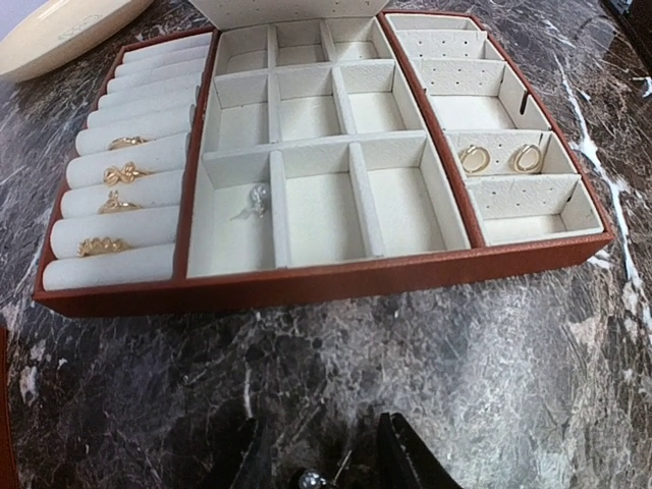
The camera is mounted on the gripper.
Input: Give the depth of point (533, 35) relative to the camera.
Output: I'd estimate 19.9 cm.
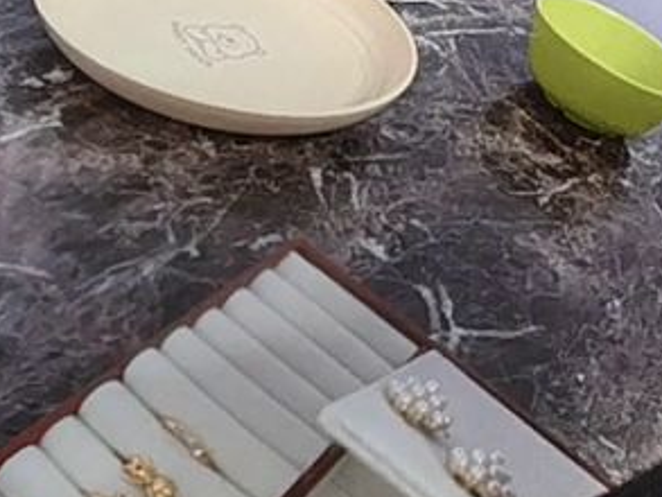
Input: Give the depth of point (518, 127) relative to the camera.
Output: I'd estimate 43.7 cm.
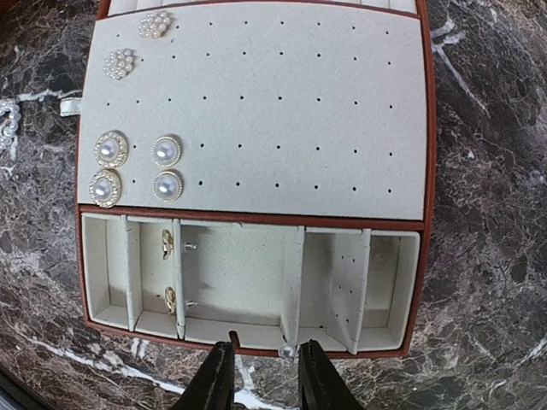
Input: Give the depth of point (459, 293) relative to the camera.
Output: I'd estimate 12.9 cm.
